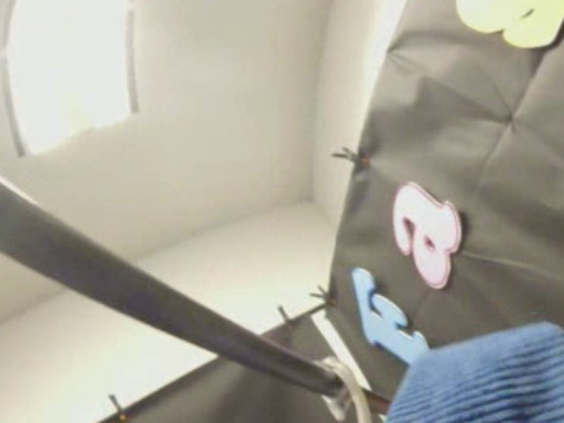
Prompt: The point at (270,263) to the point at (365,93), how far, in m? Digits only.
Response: 0.99

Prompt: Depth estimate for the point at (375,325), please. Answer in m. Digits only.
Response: 1.02

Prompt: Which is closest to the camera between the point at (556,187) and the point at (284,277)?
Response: point at (556,187)

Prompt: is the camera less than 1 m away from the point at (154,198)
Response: no

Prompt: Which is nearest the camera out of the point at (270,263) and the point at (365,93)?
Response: point at (365,93)

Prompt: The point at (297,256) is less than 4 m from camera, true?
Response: yes

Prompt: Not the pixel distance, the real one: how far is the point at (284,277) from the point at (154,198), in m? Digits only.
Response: 0.82

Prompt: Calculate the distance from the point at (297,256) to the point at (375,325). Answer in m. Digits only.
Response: 1.16

